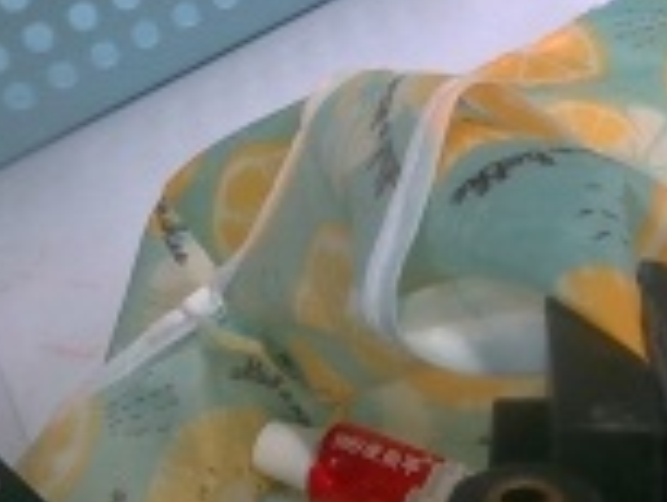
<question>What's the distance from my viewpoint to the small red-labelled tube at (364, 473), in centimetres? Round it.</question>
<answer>Around 21 cm.</answer>
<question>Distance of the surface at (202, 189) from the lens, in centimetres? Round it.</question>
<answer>Its depth is about 23 cm.</answer>
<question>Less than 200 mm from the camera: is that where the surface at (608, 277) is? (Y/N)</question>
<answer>Y</answer>
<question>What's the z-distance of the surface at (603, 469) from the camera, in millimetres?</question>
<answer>Around 77 mm.</answer>
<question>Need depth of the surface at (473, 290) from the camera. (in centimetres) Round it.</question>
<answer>Close to 11 cm.</answer>
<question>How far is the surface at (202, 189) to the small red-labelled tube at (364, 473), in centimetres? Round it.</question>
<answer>It's about 8 cm.</answer>
